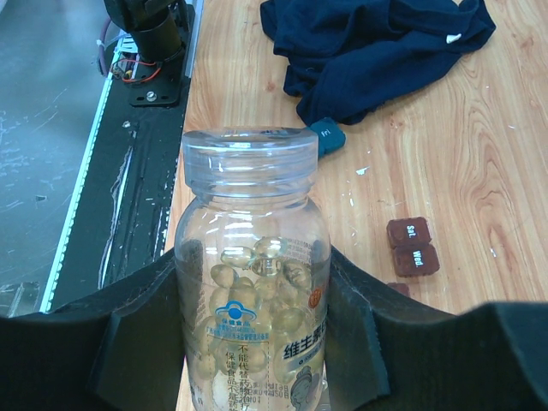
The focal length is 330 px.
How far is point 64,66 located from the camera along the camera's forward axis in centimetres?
50.2

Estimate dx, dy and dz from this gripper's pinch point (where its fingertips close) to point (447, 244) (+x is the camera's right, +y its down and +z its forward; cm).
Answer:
(19.2, 2.4, 20.0)

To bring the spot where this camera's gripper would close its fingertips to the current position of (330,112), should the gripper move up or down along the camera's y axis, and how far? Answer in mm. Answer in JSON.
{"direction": "up", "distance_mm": 127}

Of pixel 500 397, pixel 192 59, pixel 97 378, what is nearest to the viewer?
pixel 500 397

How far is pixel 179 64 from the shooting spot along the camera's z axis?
476 millimetres

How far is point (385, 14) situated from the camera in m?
0.377

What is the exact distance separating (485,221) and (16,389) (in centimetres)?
40.7

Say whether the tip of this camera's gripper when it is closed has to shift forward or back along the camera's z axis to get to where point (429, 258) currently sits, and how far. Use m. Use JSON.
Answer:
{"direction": "forward", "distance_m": 0.174}

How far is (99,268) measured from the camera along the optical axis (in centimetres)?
37.1

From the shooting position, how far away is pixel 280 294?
89 millimetres

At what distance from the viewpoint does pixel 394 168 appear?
390 millimetres

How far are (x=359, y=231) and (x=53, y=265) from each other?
13.65 inches

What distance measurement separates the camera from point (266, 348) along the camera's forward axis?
0.306 ft

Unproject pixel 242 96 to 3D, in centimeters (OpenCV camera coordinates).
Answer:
(-3.9, -14.6, 45.3)

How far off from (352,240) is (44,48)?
555 mm

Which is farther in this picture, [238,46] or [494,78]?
[238,46]

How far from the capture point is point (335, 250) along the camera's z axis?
0.126 m

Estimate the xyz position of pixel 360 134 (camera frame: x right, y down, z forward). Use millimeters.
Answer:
(111, -85, 412)

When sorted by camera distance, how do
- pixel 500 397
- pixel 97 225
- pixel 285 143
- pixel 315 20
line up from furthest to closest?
1. pixel 315 20
2. pixel 97 225
3. pixel 285 143
4. pixel 500 397

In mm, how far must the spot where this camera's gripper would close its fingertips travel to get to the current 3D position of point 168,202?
276

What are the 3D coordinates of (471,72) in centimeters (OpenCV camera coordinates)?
(26.4, -17.3, 43.6)

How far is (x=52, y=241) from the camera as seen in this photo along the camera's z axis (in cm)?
38.8

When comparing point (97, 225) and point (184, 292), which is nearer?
point (184, 292)

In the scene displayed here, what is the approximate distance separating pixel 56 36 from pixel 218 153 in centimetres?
61.7

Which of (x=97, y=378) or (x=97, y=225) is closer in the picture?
(x=97, y=378)

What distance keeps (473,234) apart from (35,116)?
1.907ft

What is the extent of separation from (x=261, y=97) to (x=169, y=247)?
23.0 centimetres
